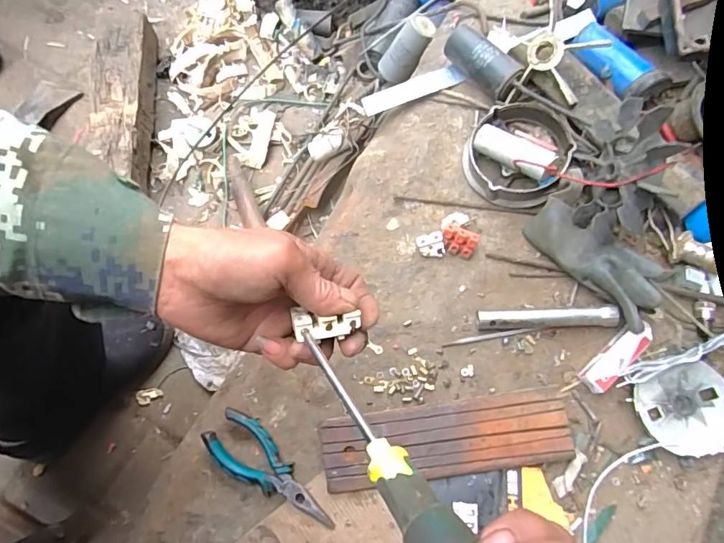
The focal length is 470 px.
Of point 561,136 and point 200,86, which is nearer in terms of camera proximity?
point 561,136

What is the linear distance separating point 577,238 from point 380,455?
436mm

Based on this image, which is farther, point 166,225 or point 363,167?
point 363,167

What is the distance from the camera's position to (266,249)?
0.27m

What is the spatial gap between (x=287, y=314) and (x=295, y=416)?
0.815 ft

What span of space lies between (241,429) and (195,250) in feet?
1.08

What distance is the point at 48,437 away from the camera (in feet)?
2.01

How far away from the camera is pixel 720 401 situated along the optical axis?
1.670 feet

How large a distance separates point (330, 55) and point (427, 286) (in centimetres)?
52.5

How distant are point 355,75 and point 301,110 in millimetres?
116

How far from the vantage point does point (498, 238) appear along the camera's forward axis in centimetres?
58.9

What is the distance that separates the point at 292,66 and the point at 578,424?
0.74 m

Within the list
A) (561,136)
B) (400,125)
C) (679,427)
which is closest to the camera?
(679,427)

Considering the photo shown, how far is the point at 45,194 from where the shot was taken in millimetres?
260

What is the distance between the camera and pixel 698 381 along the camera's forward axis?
20.44 inches

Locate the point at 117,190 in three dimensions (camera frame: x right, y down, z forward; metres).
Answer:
(-0.145, -0.048, 0.279)

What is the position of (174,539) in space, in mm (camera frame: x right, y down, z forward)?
(-202, 287, 507)

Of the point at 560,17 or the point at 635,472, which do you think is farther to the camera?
the point at 560,17

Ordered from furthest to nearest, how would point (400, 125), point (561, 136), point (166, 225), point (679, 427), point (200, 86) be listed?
1. point (200, 86)
2. point (400, 125)
3. point (561, 136)
4. point (679, 427)
5. point (166, 225)

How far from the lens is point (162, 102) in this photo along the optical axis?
85.6 cm

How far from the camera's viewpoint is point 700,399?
1.691ft

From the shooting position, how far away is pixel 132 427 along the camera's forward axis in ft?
2.26

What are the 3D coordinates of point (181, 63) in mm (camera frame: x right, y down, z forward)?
(-331, -381, 865)
